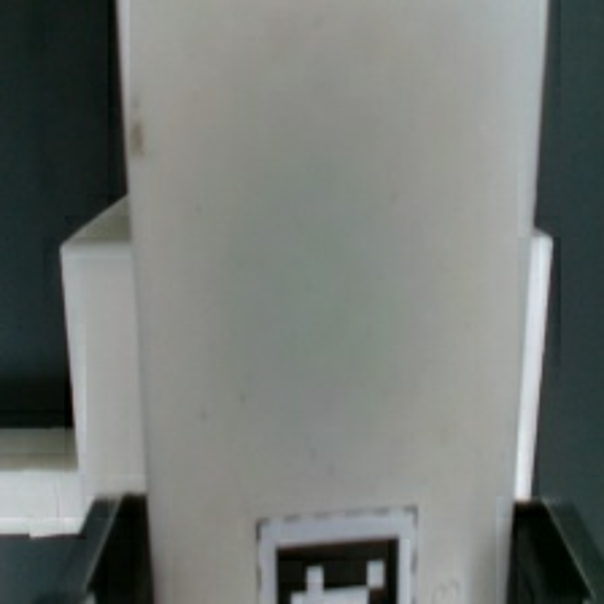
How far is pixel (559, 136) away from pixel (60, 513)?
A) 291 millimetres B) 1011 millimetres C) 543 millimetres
A)
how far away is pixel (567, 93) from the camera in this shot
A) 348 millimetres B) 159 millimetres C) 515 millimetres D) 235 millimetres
D)
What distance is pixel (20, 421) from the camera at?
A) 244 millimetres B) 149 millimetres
A)
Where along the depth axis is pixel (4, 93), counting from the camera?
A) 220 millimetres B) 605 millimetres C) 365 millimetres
A)
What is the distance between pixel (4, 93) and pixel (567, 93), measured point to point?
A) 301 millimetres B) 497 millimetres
A)
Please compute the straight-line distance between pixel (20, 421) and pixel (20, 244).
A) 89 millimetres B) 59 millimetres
B)
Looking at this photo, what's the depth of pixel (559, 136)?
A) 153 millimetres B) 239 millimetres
B)
